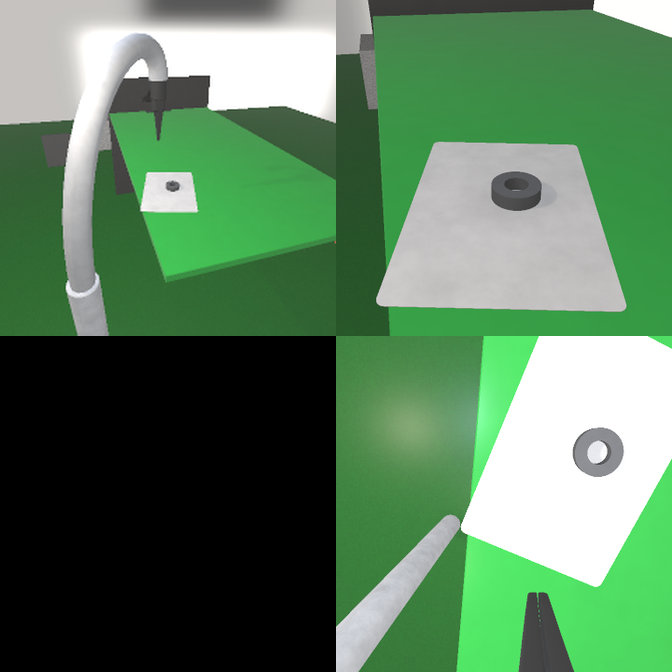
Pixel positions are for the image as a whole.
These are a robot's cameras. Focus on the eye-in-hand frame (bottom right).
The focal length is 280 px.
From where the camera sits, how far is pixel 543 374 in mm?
370

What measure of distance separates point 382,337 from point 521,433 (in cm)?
114.4

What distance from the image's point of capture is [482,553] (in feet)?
1.430

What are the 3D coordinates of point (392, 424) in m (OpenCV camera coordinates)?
(-0.491, -0.353, 1.294)

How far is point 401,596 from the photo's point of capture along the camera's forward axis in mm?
738

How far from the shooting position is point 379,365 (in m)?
1.240

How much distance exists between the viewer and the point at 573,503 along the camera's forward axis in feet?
1.335

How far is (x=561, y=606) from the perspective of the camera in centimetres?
44.8

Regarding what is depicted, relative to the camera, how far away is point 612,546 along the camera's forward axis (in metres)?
0.418

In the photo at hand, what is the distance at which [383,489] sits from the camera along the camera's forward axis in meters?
1.368

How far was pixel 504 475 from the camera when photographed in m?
0.405

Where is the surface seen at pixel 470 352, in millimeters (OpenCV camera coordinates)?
(-136, -636, 1200)

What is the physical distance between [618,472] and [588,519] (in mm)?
80

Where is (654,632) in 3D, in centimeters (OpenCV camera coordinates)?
(24.9, 21.2, 44.8)
